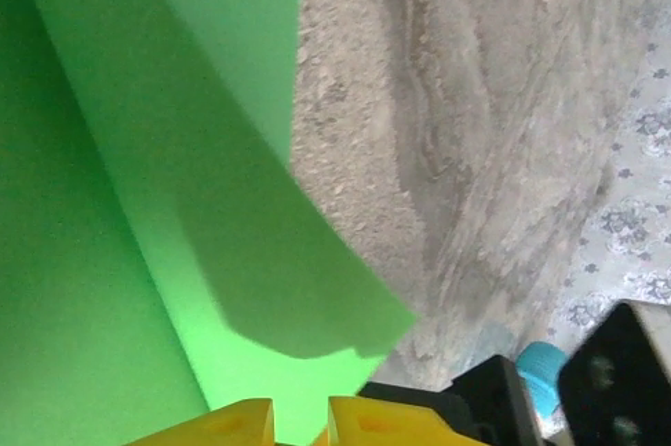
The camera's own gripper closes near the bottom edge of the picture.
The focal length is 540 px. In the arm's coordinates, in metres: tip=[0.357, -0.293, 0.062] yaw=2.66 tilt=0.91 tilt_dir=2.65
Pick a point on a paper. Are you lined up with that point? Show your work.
Paper: pixel (50, 237)
Where the gripper would land if lowered vertically: (142, 333)
Error right in the image ≈ -0.015 m
Error up in the image ≈ 0.029 m
Image right, in the arm's axes = (cos(yaw), sin(yaw)) = (cos(2.66), sin(2.66)) = (-0.886, 0.463)
Image up, in the arm's axes = (-sin(yaw), cos(yaw)) = (-0.463, -0.886)
Move = error right × image right + error up × image up = -0.015 × (-0.886, 0.463) + 0.029 × (-0.463, -0.886) = (0.000, -0.033) m
Goal = tip + move = (0.357, -0.293) + (0.000, -0.033) = (0.357, -0.326) m
Distance to move = √(0.000² + (-0.033)²) = 0.033 m
Lined up (within 0.02 m)? 0.033 ≥ 0.02, so no
